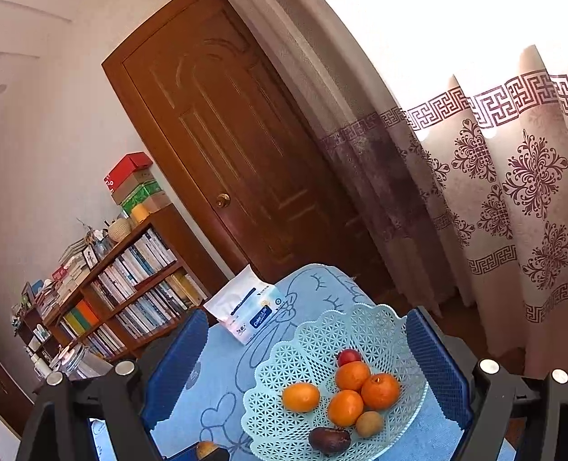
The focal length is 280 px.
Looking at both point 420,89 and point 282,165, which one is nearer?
point 420,89

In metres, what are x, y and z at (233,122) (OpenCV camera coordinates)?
(-0.256, -0.537, 1.296)

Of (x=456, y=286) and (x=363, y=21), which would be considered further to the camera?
(x=456, y=286)

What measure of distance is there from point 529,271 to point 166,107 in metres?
1.584

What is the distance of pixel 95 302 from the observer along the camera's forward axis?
145.2 centimetres

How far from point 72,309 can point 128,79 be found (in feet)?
5.321

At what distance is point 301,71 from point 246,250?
3.162ft

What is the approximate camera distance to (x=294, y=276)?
609 millimetres

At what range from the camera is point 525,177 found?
0.271 metres

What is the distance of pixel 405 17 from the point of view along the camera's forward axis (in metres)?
0.396

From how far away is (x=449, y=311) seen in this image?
1.005m

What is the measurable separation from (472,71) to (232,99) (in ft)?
3.967

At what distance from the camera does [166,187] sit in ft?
4.647

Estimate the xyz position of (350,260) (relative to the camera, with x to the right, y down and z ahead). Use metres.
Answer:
(0.358, 0.162, 1.464)

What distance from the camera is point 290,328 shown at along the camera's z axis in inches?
17.87

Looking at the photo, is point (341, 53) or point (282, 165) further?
point (282, 165)

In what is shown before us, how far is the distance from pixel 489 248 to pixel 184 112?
4.660 feet

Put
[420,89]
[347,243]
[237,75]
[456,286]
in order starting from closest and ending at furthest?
[420,89]
[456,286]
[237,75]
[347,243]

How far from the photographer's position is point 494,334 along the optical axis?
635 millimetres

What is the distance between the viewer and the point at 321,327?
1.137 ft

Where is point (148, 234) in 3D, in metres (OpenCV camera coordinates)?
(-0.699, 0.017, 1.315)

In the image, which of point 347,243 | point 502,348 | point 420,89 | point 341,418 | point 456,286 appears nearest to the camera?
point 341,418

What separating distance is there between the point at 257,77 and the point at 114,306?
5.130ft
